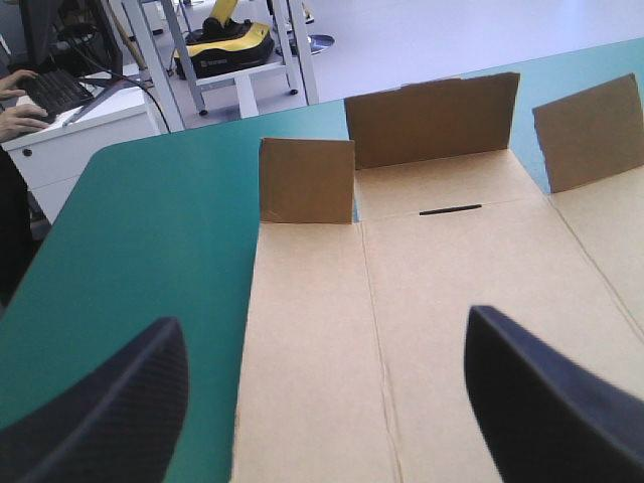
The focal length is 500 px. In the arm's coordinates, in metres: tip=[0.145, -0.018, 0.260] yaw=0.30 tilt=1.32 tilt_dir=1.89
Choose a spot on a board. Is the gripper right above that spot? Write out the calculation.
Board: at (403, 301)
Going straight down, the gripper lands: below the image
Error right in the image ≈ 0.054 m
Error up in the image ≈ 0.200 m
Image right, in the arm's axes = (cos(yaw), sin(yaw)) = (cos(0.30), sin(0.30)) = (0.955, 0.296)
Image up, in the arm's axes = (-sin(yaw), cos(yaw)) = (-0.296, 0.955)
Move = error right · image right + error up · image up = 0.054 · (0.955, 0.296) + 0.200 · (-0.296, 0.955) = (-0.008, 0.207) m
New position = tip + move = (0.145, -0.018) + (-0.008, 0.207) = (0.137, 0.189) m
Distance to move = √((-0.008)² + 0.207²) = 0.207 m
Lined up (within 0.02 m)? 0.207 ≥ 0.02, so no
